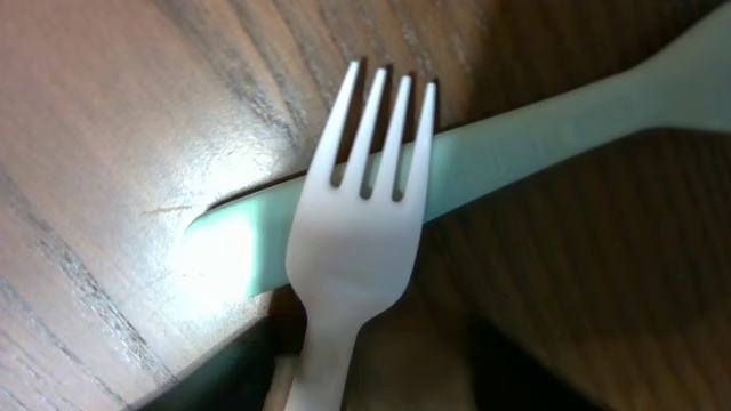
- What's the distance from my viewpoint to the white plastic fork at 355,239? Measure in centimeters. A rough figure will do.
- I'd estimate 8 centimetres.
- How far away from the viewer does the white knife at 515,148 sit? Measure in centimeters. A rough figure will do.
- It's roughly 8 centimetres from the lens.
- depth from camera for the spot at pixel 483,111
Measure in centimeters. A rough figure will do.
- Its depth is about 8 centimetres.
- What depth does the camera see the spot at pixel 202,61 at? Measure in centimeters. A rough figure will do.
- That's 8 centimetres.
